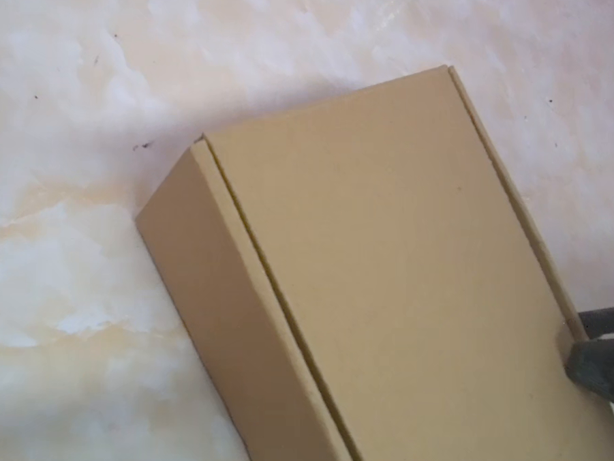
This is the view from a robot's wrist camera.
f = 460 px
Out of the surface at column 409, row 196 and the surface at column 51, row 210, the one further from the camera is the surface at column 409, row 196.
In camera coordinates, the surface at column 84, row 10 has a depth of 184 mm.
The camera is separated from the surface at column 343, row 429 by 131 mm.
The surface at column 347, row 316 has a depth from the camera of 146 mm.
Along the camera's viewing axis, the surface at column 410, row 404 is 151 mm out.
